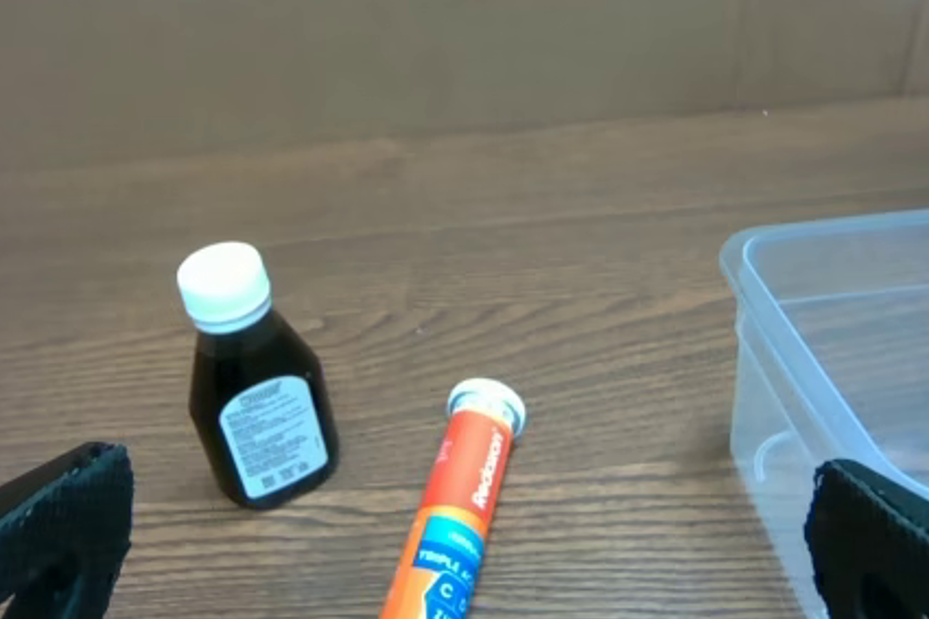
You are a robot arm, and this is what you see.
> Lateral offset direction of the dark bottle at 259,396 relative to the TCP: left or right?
left
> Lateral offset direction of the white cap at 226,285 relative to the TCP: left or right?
left
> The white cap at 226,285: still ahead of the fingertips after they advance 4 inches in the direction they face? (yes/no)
yes
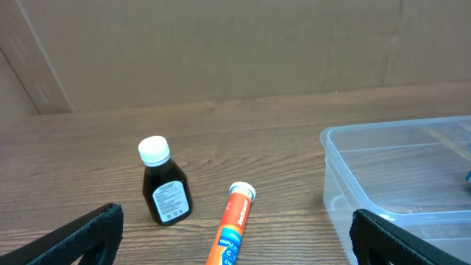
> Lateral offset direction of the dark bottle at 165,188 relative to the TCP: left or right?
left
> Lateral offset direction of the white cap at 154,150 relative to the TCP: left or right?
left
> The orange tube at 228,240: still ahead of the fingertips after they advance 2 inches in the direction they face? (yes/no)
yes
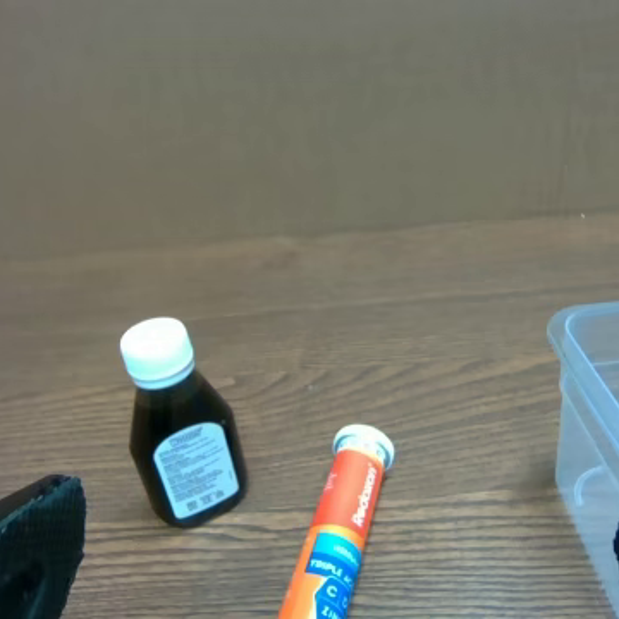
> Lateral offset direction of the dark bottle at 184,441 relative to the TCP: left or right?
left
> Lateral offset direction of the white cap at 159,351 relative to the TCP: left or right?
left
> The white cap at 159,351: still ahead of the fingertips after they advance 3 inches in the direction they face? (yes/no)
yes
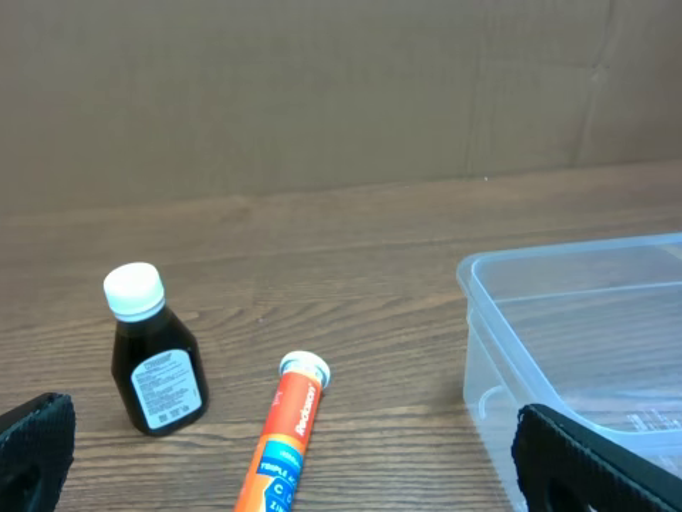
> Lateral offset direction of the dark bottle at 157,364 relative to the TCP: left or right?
left
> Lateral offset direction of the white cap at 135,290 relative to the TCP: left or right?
left
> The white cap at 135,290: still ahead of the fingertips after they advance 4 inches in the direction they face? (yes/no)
yes
